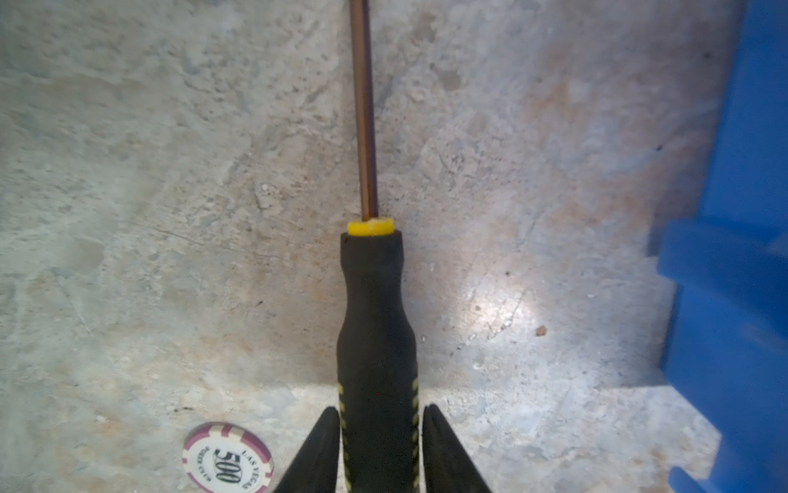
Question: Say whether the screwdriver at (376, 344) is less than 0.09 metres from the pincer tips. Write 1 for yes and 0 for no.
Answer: 1

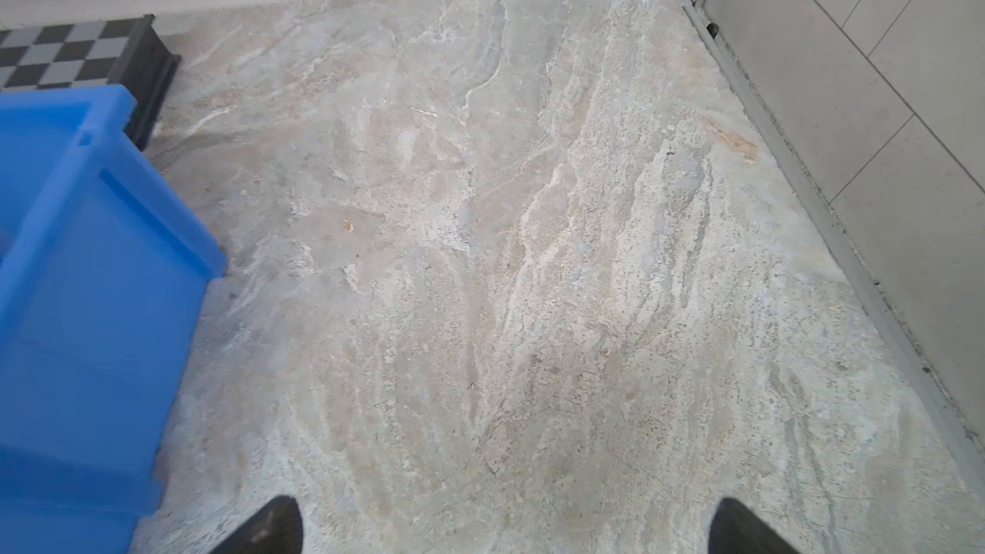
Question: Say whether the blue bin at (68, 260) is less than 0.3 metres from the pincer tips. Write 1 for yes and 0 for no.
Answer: 1

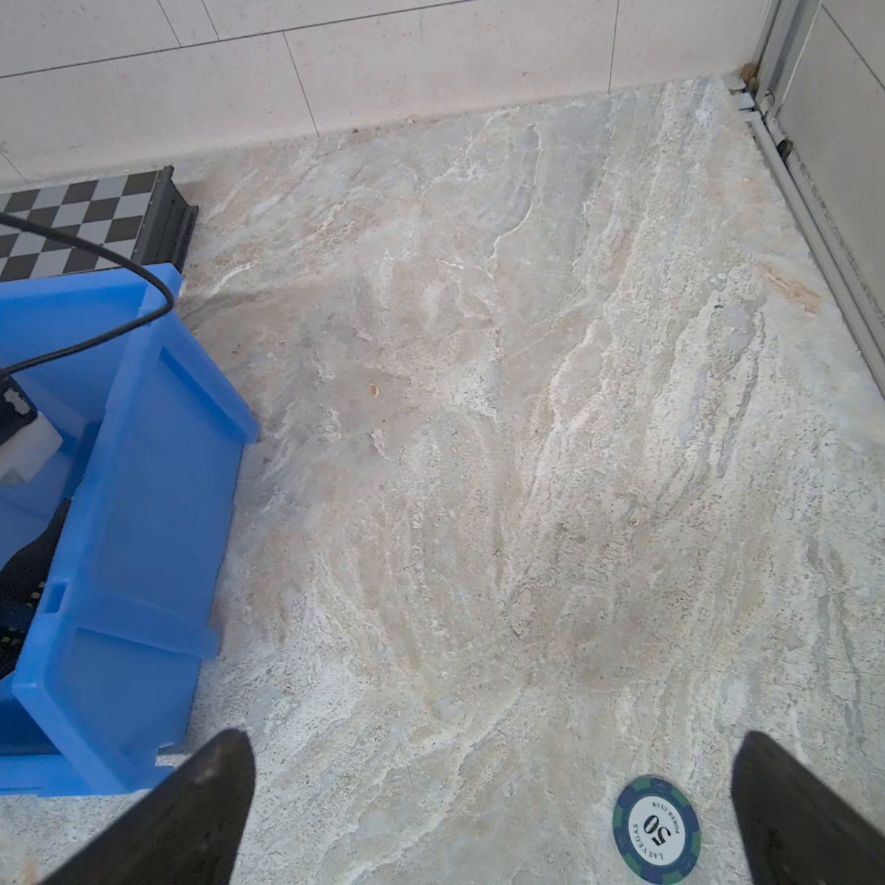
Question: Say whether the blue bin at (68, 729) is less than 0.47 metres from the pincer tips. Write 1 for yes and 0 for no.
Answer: 1

